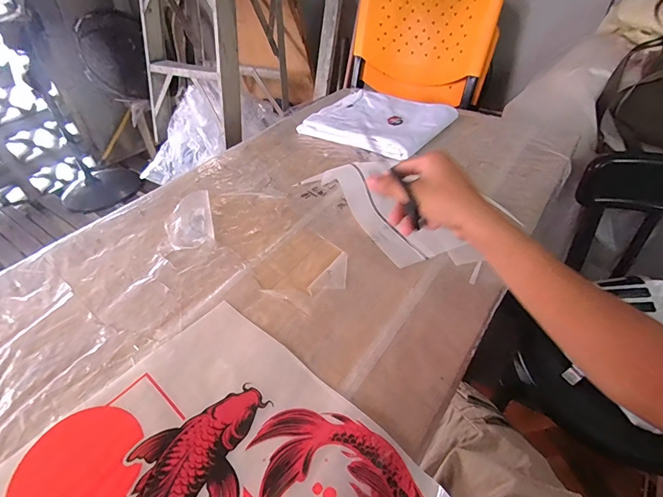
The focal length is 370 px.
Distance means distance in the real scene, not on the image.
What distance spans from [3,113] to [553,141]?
8.070 ft

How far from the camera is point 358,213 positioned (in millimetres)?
554

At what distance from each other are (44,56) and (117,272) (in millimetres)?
1888

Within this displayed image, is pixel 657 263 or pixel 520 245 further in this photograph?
pixel 657 263

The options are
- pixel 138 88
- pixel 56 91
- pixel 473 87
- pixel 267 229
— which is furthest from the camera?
pixel 138 88

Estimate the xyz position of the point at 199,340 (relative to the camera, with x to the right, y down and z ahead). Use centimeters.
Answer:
(-14.6, 10.1, 40.9)

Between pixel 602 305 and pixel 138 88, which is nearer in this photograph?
pixel 602 305

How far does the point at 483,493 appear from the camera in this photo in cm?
50.1

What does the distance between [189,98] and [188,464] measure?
1364 millimetres

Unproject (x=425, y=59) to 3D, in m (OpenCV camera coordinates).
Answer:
(0.322, -0.652, 1.281)

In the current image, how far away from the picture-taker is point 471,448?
54.7 centimetres

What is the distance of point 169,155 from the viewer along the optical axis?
54.92 inches

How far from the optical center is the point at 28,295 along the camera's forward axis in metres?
0.47

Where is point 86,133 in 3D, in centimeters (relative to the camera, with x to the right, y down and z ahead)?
(-137.4, -64.6, 208.7)

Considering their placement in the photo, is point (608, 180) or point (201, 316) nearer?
point (201, 316)

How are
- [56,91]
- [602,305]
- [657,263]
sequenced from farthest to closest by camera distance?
[56,91]
[657,263]
[602,305]

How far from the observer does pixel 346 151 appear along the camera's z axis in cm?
70.6

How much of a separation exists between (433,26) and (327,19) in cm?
36.3

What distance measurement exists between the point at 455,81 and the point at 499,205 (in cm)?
83.9

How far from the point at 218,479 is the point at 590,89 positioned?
103.4cm

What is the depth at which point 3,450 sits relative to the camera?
1.095ft

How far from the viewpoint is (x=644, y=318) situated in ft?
1.07

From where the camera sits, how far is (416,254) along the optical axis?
0.50m
